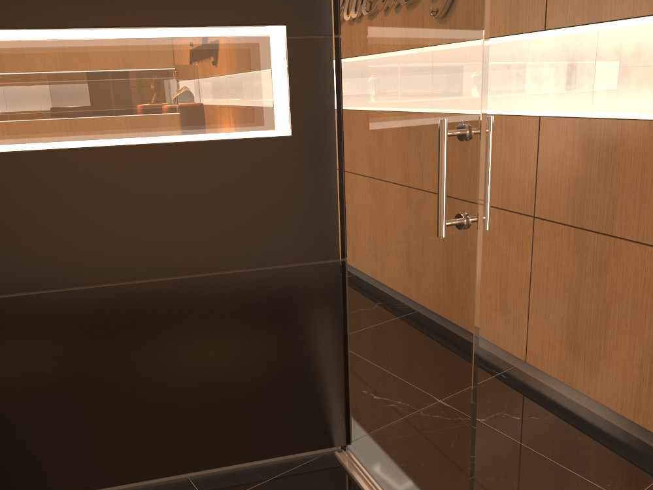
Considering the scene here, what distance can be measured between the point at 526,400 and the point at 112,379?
207 centimetres

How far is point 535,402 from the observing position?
9.96ft

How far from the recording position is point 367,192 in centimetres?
210

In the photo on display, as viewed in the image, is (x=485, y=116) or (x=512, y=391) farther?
(x=512, y=391)

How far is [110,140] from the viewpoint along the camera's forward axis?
6.84 feet

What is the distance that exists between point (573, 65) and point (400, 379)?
1685mm

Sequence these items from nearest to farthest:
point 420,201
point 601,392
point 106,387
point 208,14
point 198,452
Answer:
1. point 420,201
2. point 208,14
3. point 106,387
4. point 198,452
5. point 601,392

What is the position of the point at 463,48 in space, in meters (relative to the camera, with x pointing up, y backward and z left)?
(0.51, -1.51, -0.35)

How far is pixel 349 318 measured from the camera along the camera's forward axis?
7.86 ft

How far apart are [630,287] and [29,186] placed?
2.48 meters

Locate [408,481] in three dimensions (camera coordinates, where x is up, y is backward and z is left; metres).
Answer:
(-0.87, -2.12, -0.30)

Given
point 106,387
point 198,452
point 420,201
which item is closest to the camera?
point 420,201

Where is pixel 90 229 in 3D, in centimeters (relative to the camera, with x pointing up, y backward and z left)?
(6, -214, 87)

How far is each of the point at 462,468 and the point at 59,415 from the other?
155cm

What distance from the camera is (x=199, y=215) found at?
7.30ft

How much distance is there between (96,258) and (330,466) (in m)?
1.35

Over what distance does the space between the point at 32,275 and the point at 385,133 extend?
1383 millimetres

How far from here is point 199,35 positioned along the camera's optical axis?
6.80 ft

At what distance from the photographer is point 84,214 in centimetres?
212

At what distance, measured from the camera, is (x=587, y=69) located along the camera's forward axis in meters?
2.61

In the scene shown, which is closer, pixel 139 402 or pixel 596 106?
pixel 139 402

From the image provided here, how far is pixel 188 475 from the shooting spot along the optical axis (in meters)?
2.54
